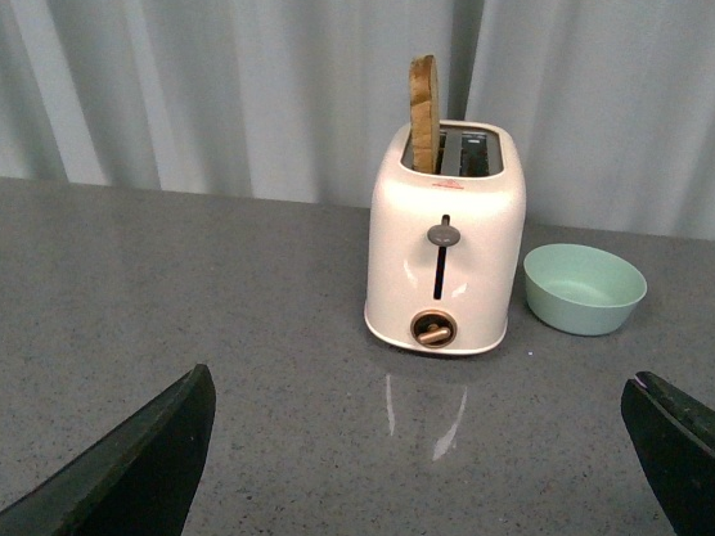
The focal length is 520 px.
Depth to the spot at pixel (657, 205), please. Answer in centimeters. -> Somewhere near 67.3 centimeters.
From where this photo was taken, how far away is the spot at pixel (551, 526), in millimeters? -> That's 325 millimeters.
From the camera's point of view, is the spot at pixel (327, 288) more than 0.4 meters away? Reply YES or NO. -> YES
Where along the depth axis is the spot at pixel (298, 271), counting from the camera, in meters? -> 0.599 meters from the camera.
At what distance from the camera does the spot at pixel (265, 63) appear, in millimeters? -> 662 millimeters or so.
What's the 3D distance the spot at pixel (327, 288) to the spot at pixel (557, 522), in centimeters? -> Somewhere around 32.5 centimeters.
